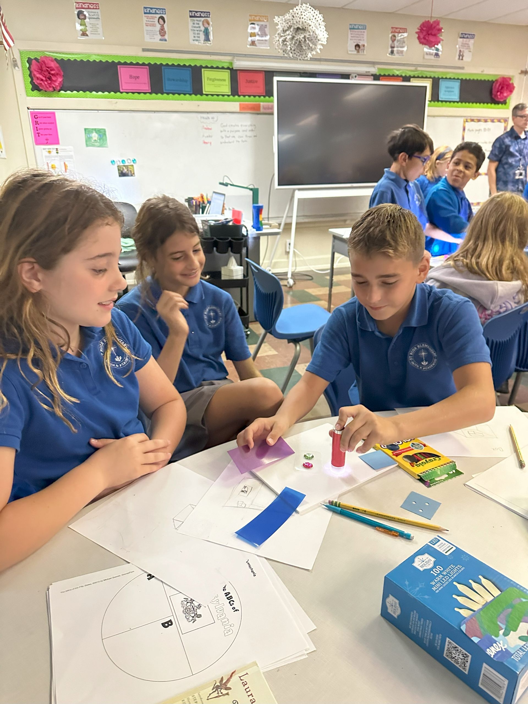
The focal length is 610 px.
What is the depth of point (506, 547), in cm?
84.8
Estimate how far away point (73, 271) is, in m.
0.990
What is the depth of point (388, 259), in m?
1.229
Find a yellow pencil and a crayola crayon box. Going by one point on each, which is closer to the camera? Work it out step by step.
Yellow pencil: at (387, 516), depth ≈ 89.6 cm
Crayola crayon box: at (421, 461), depth ≈ 101.8 cm
Comparison: 89.6 < 101.8
Closer to the camera: yellow pencil
